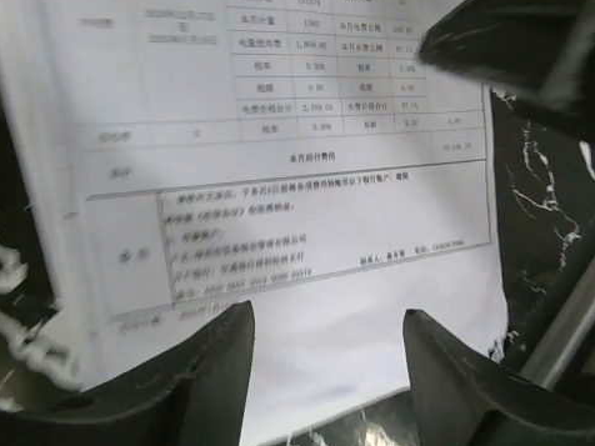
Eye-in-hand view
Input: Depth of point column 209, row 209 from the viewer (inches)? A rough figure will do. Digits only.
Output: 8
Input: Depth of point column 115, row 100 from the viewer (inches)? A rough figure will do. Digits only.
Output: 8
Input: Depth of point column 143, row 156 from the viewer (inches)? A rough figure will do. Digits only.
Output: 8
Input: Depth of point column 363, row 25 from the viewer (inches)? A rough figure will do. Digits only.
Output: 9
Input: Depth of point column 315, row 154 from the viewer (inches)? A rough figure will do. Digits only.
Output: 9
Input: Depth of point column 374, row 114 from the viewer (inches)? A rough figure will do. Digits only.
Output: 10
